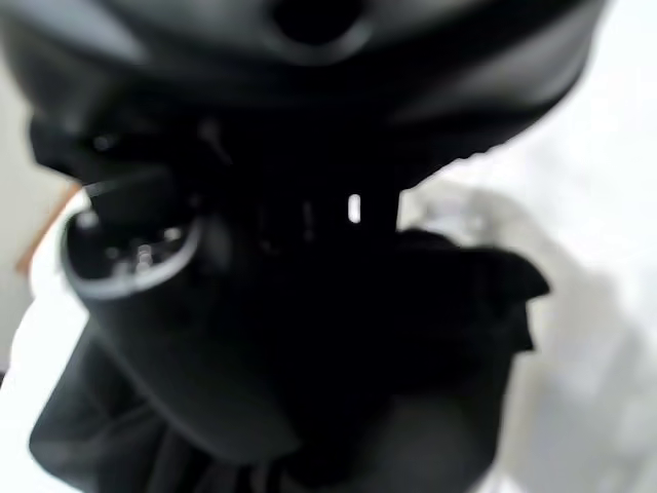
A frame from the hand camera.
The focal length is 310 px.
What's the depth to the spot at pixel [485, 338]?
(A) 0.093 metres
(B) 0.011 metres
(C) 0.022 metres
(D) 0.045 metres
-> (A)
What's the depth to the spot at pixel [604, 90]?
(A) 0.159 metres
(B) 0.083 metres
(C) 0.023 metres
(D) 0.043 metres
-> (A)
What's the depth to the spot at pixel [518, 359]?
(A) 0.301 metres
(B) 0.143 metres
(C) 0.632 metres
(D) 0.068 metres
-> (B)
What's the depth to the spot at pixel [518, 463]?
(A) 0.136 metres
(B) 0.233 metres
-> (A)
What's the depth to the spot at pixel [385, 467]?
(A) 0.093 metres
(B) 0.178 metres
-> (A)
What's the depth to the spot at pixel [267, 404]?
(A) 0.073 metres
(B) 0.033 metres
-> (A)
Please give distance of the spot at pixel [518, 463] from the spot at pixel [385, 467].
(A) 0.044 metres
(B) 0.012 metres
(C) 0.023 metres
(D) 0.084 metres
-> (D)
